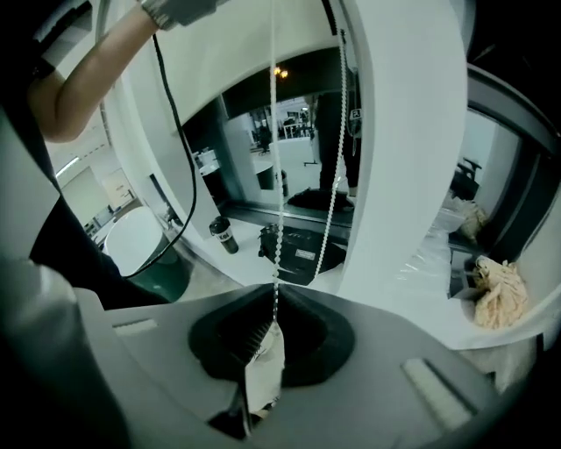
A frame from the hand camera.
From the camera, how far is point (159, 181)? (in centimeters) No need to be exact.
56 cm

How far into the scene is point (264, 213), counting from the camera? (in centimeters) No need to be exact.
77 cm

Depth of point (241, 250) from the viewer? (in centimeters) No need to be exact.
62 cm

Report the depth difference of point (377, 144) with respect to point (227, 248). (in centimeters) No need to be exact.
-50 cm

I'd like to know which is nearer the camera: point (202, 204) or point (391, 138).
Point (391, 138)

